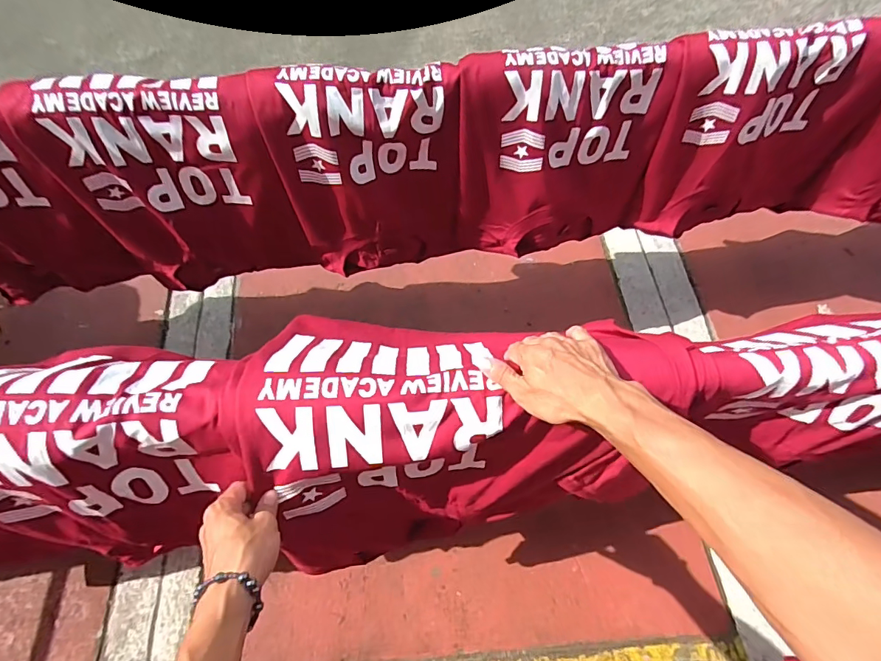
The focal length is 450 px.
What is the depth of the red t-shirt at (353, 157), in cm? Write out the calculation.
Opposite edges: (251, 106), (459, 106)
Actual size: about 34.2 cm
Size in the image = 459 - 251 = 208 px
Depth = focal length * actual size / size in the image = 450 * 34.2 / 208 = 74.0 cm
